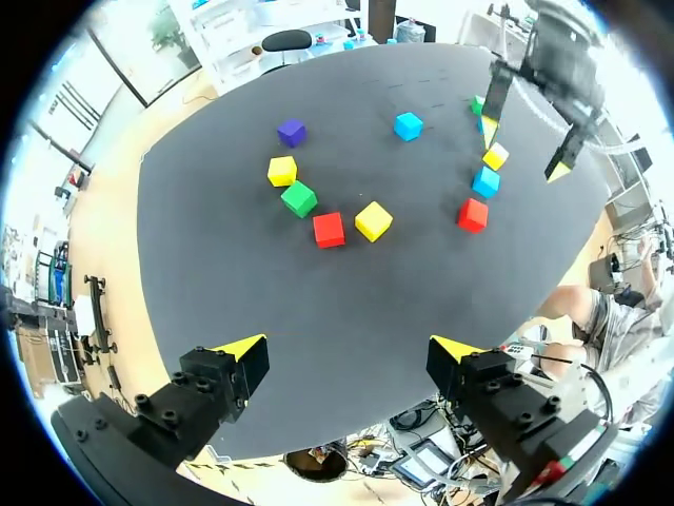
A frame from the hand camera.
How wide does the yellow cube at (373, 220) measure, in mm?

around 34 millimetres

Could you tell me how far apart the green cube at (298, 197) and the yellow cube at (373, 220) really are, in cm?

around 9.1 centimetres

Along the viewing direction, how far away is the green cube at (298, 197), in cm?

around 25.0 centimetres

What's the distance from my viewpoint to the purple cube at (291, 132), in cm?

around 27.6 centimetres

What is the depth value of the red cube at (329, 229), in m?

around 0.240 metres

